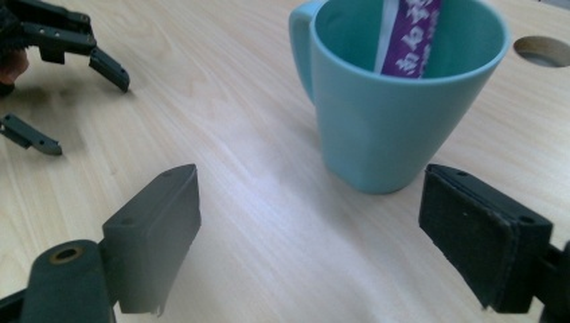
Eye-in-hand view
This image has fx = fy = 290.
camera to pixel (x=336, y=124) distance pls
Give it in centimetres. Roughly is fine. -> 16 cm.
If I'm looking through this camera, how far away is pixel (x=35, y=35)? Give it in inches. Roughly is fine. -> 9 in.
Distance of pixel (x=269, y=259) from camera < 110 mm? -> No.
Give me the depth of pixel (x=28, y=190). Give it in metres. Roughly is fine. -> 0.22 m.
